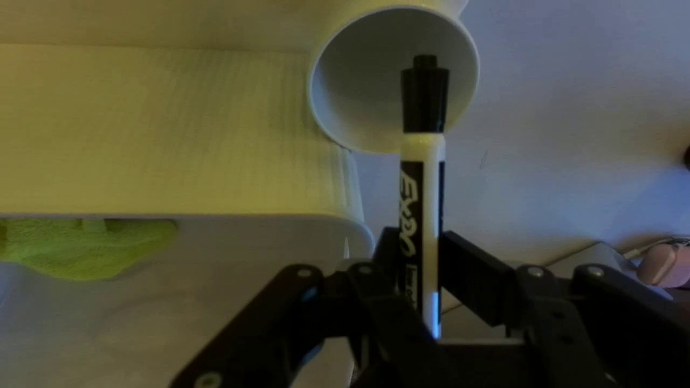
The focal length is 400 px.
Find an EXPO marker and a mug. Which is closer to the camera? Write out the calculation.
EXPO marker: pixel (423, 194), depth ~ 14.5 cm
Mug: pixel (345, 91), depth ~ 23.8 cm
Compare the depths: 14.5 < 23.8
Closer to the camera: EXPO marker
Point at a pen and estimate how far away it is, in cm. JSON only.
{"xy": [423, 149], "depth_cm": 14.3}
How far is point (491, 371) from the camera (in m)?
0.087
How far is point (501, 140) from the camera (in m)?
0.360
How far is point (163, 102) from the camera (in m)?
0.226
